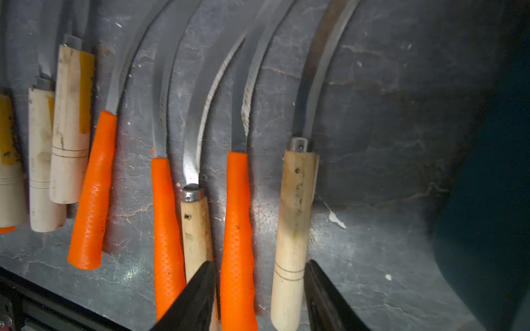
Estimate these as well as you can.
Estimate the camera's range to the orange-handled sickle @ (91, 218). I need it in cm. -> The orange-handled sickle @ (91, 218) sits about 17.2 cm away.
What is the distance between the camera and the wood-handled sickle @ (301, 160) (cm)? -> I'd say 11.9 cm.
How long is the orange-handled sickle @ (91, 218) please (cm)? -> Probably 14.2 cm.
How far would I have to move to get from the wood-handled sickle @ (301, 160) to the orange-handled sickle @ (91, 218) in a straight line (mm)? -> I get 197 mm.
